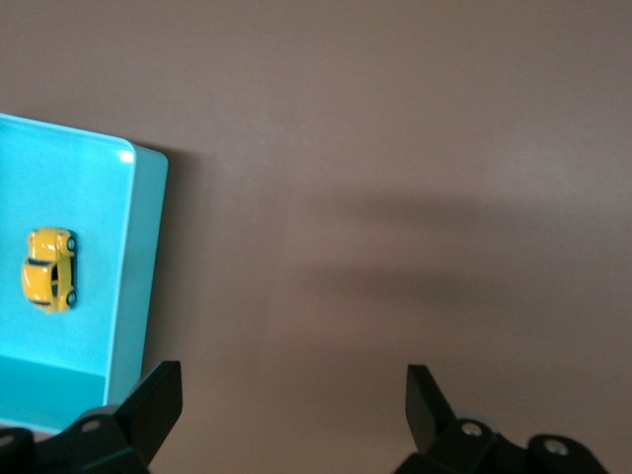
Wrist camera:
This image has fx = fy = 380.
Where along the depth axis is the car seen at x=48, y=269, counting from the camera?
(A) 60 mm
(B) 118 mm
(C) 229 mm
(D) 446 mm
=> D
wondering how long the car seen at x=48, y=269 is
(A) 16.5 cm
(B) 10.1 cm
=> B
